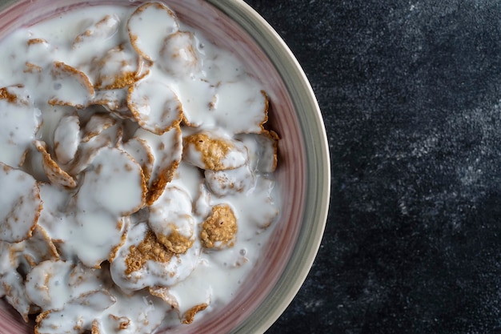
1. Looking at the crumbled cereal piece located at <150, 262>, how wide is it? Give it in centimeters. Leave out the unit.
3.3
